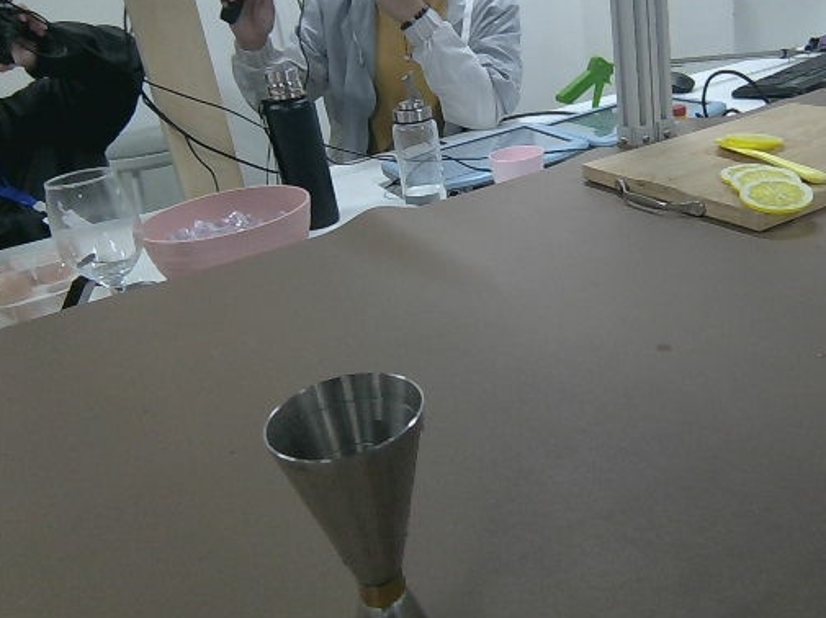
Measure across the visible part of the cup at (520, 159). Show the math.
Physical size: about 7.0 cm
Edge pixels: (491, 167), (542, 154)
Size in the image = sqrt((542 - 491)^2 + (167 - 154)^2) = 53 px
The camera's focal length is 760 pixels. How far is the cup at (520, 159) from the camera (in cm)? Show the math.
Depth = focal length * physical size / size in the image = 760 * 7.0 / 53 = 100.4 cm
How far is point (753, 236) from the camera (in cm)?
61.0
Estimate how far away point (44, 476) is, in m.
0.42
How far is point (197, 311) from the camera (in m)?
0.61
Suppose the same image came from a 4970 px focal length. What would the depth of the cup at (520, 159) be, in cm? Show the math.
Depth = focal length * physical size / size in the image = 4970 * 7.0 / 53 = 656.4 cm
